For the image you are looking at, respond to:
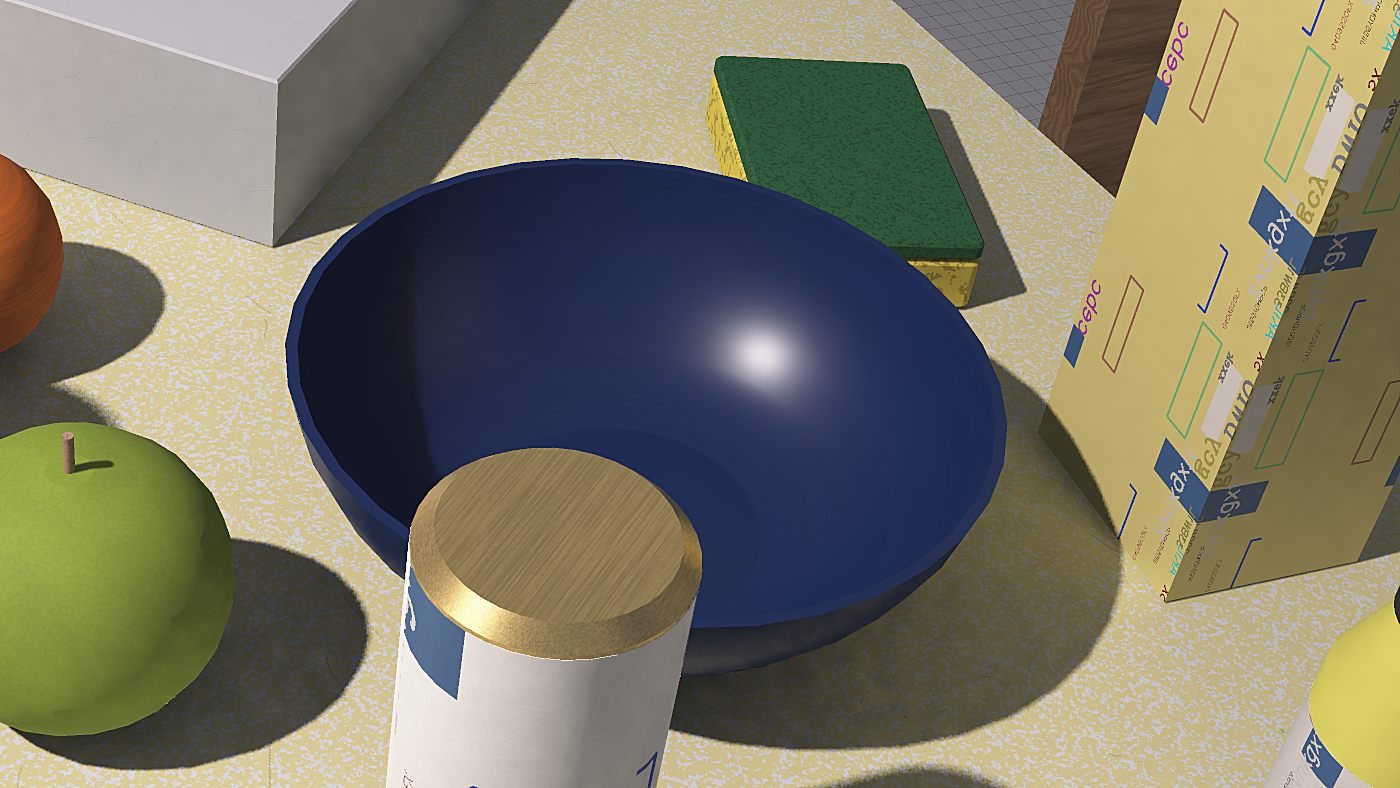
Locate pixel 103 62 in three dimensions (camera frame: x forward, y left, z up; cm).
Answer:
(63.6, 17.4, 9.7)

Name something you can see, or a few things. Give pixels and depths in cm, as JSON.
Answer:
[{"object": "sponge", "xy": [849, 155], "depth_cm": 70.0}]

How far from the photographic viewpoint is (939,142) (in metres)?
0.71

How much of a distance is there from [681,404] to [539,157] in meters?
0.13

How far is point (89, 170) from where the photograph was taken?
662mm

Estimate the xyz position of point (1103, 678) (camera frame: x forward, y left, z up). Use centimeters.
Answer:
(57.2, -10.6, -7.5)

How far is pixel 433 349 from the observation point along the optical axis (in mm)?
600

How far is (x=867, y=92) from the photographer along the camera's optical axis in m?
0.73

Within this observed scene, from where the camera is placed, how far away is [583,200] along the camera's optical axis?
24.40 inches

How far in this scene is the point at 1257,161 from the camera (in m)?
0.53

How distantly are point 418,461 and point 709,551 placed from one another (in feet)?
0.27

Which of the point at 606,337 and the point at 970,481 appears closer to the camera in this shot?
the point at 970,481

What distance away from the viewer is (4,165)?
22.89 inches

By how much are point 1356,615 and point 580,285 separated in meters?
0.24

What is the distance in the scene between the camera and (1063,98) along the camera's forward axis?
1.90 meters

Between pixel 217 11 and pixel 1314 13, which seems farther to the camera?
pixel 217 11

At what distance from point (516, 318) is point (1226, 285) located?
7.74 inches
